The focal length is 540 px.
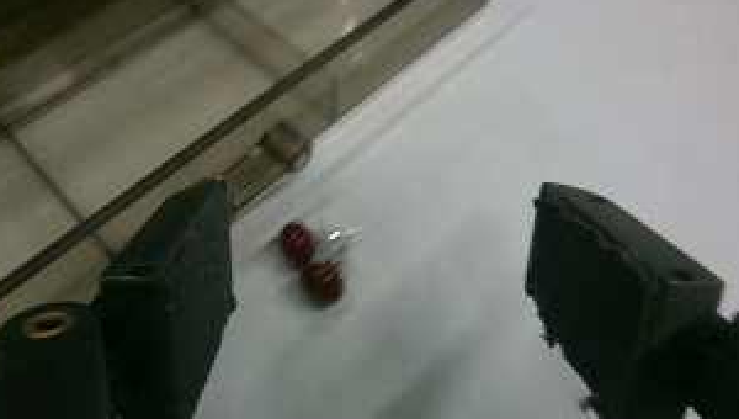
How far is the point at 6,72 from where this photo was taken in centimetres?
15.8

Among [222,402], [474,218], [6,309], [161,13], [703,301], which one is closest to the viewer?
[703,301]

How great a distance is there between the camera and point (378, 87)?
171mm

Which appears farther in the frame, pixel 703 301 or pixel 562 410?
pixel 562 410

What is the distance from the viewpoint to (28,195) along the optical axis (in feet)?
0.474

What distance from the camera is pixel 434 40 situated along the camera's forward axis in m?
0.180

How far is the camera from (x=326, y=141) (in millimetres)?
159

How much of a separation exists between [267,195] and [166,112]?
0.045 metres

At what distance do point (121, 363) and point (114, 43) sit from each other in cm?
13.9

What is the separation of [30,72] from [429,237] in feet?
0.438

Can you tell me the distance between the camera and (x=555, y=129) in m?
0.166

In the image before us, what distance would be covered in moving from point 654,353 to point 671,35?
6.26 inches

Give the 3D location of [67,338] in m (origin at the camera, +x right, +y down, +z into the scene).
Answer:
(-0.035, 0.015, 0.059)

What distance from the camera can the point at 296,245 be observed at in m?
0.137

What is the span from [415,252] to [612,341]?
7.4 centimetres

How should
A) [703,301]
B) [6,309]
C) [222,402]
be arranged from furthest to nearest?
[222,402]
[6,309]
[703,301]

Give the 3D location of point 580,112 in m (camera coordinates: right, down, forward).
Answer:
(0.065, -0.030, 0.170)

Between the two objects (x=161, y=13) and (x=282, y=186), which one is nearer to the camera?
(x=282, y=186)

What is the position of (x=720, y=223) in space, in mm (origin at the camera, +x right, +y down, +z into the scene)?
(96, 4, 153)

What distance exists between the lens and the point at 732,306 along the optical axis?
141 millimetres

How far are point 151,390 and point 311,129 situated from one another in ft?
0.324

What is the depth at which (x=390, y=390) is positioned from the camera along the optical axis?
0.127 m

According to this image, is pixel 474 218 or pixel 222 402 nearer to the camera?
pixel 222 402
